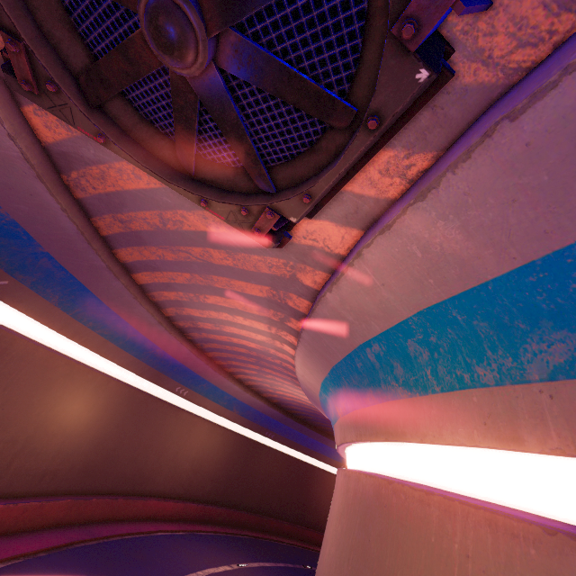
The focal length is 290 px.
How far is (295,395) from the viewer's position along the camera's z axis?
83.2 ft

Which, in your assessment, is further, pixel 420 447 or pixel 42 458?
pixel 42 458

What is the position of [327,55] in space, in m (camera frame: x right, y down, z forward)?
(0.49, -2.92, 3.61)

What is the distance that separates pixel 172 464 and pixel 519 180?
94.4 ft

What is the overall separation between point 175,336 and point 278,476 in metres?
25.6

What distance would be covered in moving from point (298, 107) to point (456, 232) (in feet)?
9.39

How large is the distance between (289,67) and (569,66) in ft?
9.33

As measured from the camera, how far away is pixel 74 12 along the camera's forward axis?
13.9 feet

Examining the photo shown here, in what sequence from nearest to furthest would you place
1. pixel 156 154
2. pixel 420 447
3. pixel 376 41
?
pixel 376 41, pixel 156 154, pixel 420 447

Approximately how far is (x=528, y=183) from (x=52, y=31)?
696 centimetres

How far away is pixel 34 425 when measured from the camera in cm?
1392

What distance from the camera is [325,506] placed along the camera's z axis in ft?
120

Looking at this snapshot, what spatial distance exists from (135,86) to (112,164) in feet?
10.5

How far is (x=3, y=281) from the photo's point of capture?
1027cm

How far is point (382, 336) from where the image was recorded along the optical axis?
672 centimetres

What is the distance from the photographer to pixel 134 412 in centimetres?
2008

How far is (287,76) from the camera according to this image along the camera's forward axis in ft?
12.2

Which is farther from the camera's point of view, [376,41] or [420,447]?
[420,447]

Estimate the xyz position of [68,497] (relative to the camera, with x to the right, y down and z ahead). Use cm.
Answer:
(-1242, 1186, 1633)

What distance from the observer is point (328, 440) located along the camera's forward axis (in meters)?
35.9

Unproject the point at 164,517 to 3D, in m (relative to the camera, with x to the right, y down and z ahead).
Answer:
(-9.78, 18.11, 22.77)

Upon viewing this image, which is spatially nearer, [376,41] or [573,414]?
[376,41]

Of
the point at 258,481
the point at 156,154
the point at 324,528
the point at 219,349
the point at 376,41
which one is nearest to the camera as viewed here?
the point at 376,41
